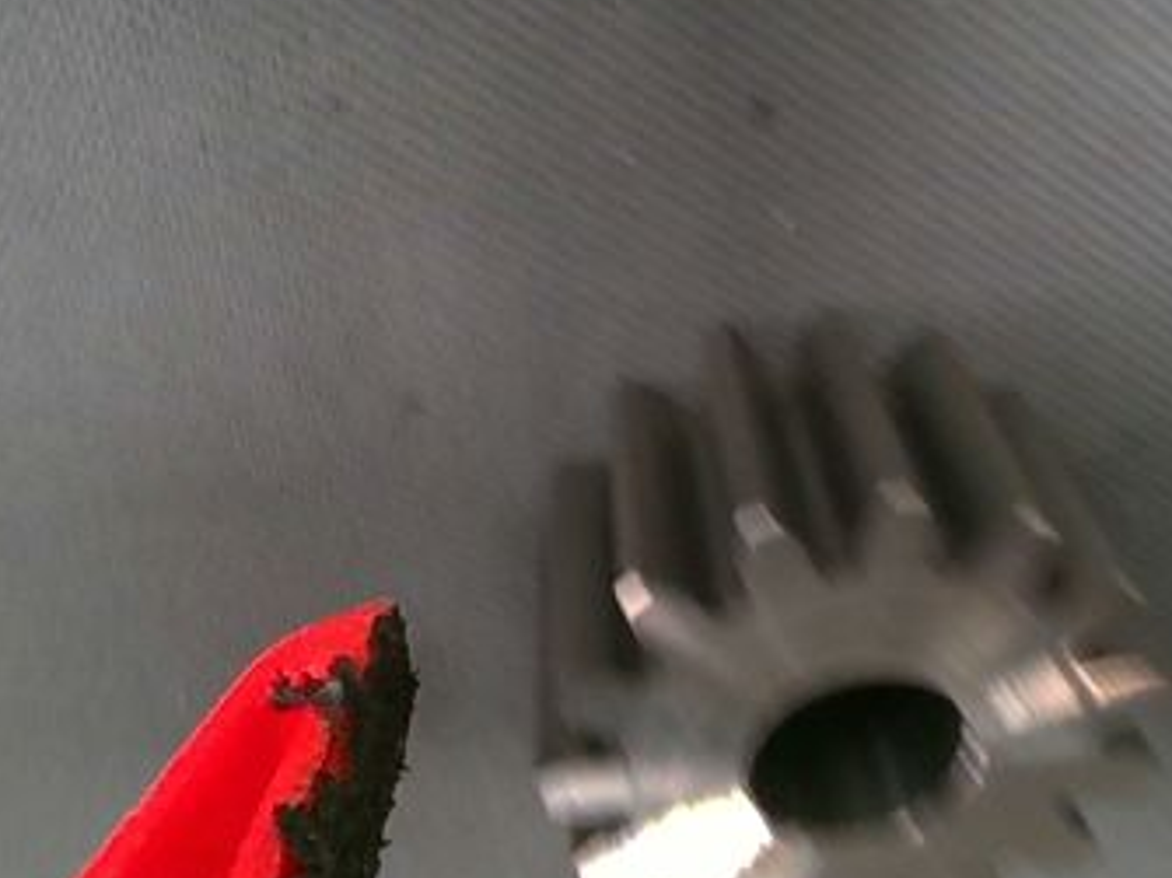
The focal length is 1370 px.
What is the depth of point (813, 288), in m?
0.10
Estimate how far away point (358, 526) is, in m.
0.11
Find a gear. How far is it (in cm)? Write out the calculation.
Location: (844, 687)
Edges: (544, 711), (1112, 560)
Apparent span = sqrt((1112 - 544)**2 + (711 - 560)**2) = 588 px
Physical span ~ 3.8 cm
Depth = focal length * physical span / apparent span = 1370 * 3.8 / 588 = 8.9 cm
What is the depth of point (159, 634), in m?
0.11
